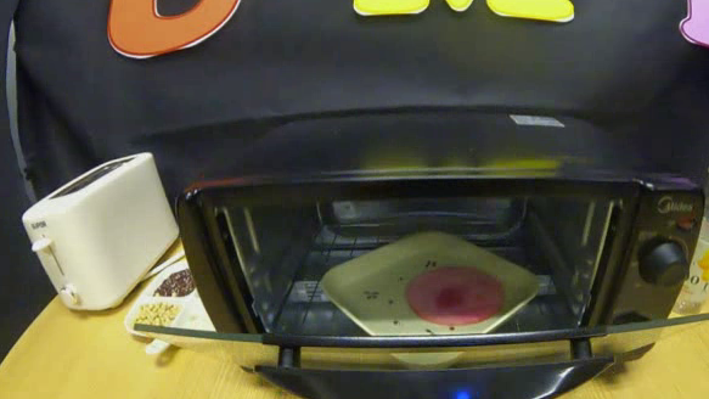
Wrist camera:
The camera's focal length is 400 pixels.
<question>The spot at (134,235) and the black electric oven at pixel (433,264): which one is nearer to the camera?</question>
<answer>The black electric oven at pixel (433,264)</answer>
<question>Which has more distance from the camera: the spot at (326,298) or the dark door handle at pixel (435,388)?</question>
<answer>The spot at (326,298)</answer>
<question>How far away does the spot at (519,107) sit from the point where this was shot? No need to be exact.</question>
<answer>About 53 centimeters</answer>
<question>which is deeper the spot at (521,381) or the spot at (496,186)</question>
<answer>The spot at (496,186)</answer>
<question>Could you tell me how far apart the black electric oven at pixel (433,264) and the spot at (330,303) really are? No need to be exact.</question>
<answer>About 10 centimeters</answer>
<question>Which is the more faraway one, the spot at (414,172) or the spot at (330,303)?</question>
<answer>The spot at (330,303)</answer>
<question>Estimate the true distance between the spot at (326,298) and the dark door handle at pixel (435,388). No need to be exact.</question>
<answer>About 20 centimeters</answer>
